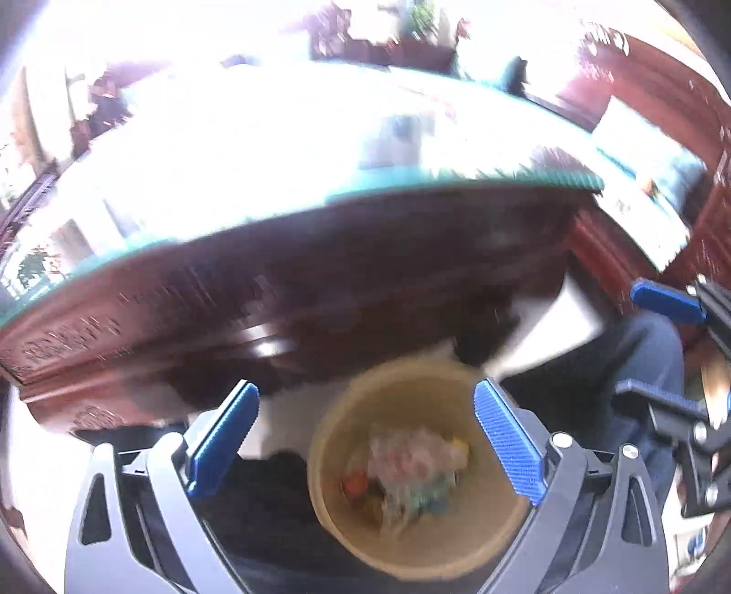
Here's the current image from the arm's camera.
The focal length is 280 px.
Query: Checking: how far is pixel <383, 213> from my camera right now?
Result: About 209 millimeters.
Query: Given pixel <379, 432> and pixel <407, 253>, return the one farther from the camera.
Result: Pixel <379, 432>.
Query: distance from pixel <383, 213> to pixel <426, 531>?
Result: About 497 millimeters.
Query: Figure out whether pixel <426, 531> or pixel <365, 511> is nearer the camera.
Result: Pixel <426, 531>.
